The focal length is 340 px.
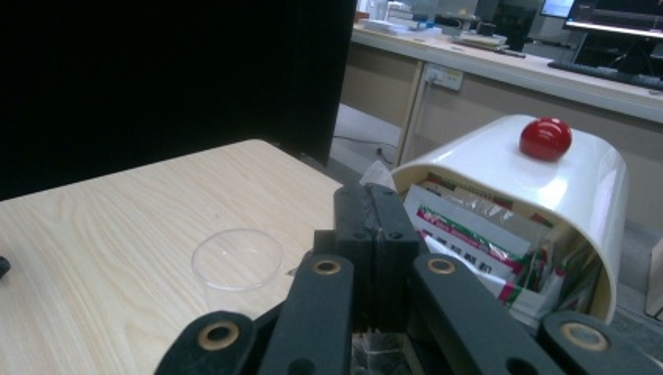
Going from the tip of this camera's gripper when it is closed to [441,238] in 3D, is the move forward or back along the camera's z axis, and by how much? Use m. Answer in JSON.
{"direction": "forward", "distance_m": 0.084}

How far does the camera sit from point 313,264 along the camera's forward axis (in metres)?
0.073

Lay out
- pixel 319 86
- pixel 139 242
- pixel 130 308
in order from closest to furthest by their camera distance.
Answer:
1. pixel 130 308
2. pixel 139 242
3. pixel 319 86

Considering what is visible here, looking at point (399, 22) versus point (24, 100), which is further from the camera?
point (399, 22)

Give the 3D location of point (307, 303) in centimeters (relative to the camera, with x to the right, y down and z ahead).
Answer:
(-0.4, 2.1, 6.1)

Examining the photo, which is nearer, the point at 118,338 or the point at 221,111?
the point at 118,338

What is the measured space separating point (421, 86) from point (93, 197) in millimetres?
1442

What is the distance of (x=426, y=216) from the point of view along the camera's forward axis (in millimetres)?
200

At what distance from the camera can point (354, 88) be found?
1.867 metres

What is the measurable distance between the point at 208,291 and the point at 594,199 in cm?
24.1

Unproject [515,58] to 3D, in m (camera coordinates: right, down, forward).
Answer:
(0.819, -0.573, 1.500)

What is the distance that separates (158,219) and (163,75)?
671mm

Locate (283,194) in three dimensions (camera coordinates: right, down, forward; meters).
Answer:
(-0.071, 0.011, 0.517)

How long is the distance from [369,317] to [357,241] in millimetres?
19

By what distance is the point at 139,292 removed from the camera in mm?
335

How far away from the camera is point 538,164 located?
0.615 ft

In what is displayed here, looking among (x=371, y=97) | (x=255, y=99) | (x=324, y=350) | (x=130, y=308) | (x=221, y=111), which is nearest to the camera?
(x=324, y=350)

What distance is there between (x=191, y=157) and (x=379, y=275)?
56.2 centimetres

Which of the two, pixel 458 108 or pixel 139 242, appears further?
pixel 458 108

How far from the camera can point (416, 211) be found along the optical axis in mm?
202

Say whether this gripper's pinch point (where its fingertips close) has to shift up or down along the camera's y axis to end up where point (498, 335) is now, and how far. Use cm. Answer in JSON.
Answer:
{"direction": "down", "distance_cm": 1.7}

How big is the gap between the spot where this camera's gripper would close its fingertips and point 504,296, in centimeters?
9.8

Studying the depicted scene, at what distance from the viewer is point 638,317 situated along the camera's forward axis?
4.301 feet

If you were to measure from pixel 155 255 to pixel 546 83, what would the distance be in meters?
1.381

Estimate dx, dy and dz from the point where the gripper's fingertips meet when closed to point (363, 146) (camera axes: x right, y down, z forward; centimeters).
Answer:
(21.0, -28.3, 217.2)

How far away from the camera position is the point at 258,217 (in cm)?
46.2

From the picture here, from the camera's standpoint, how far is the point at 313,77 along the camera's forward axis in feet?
4.629
